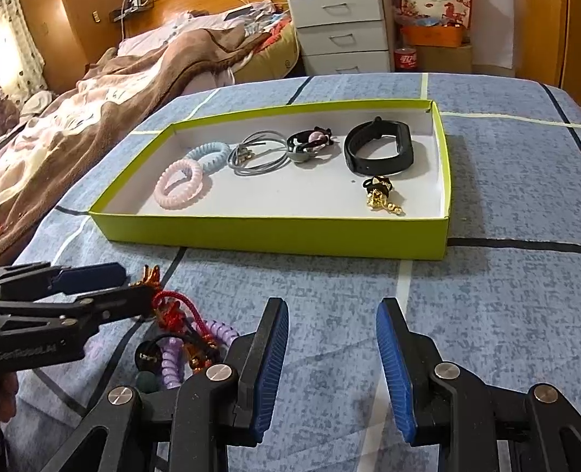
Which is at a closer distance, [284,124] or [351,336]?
[351,336]

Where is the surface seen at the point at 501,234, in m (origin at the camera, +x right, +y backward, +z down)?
(0.127, -0.173, 0.000)

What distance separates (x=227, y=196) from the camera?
0.876ft

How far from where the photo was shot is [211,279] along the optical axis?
0.207 meters

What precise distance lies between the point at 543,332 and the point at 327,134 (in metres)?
0.225

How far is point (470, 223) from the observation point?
0.610ft

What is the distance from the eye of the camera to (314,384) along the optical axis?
147mm

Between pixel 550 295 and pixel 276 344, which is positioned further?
pixel 550 295

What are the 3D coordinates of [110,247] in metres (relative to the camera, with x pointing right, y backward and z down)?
(-0.158, -0.263, 0.011)

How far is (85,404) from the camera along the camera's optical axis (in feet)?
0.517

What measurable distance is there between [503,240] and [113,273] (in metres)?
0.265

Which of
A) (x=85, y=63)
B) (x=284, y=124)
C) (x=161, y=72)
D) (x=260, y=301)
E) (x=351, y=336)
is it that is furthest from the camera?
(x=85, y=63)

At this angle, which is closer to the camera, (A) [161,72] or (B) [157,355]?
(B) [157,355]

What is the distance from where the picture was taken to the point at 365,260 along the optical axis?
190 millimetres

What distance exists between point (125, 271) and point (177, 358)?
3.80 inches

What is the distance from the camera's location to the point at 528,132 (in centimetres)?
23.4

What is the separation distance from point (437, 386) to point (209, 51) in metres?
1.141

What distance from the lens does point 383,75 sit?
0.373 metres

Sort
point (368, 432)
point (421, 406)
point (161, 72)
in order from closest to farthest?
point (421, 406), point (368, 432), point (161, 72)

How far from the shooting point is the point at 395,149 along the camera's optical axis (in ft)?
0.851

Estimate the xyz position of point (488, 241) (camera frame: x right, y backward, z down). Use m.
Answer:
(0.116, -0.173, 0.004)

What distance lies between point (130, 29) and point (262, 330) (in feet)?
8.584
